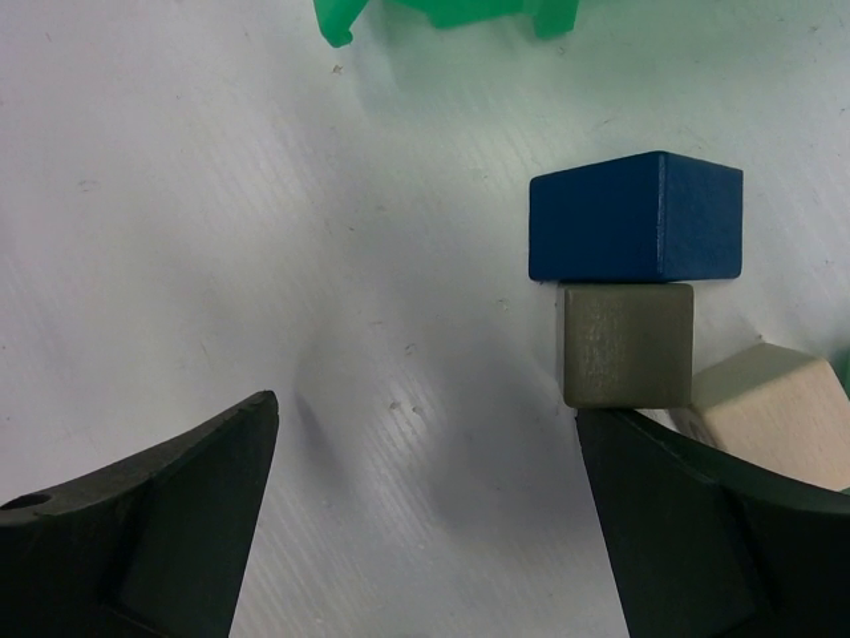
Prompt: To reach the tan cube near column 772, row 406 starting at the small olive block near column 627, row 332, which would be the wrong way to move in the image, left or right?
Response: left

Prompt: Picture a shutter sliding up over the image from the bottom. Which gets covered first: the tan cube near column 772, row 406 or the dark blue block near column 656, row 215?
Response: the tan cube

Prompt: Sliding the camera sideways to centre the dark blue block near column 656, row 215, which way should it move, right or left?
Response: right

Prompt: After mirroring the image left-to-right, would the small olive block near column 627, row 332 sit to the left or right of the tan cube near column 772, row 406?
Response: right

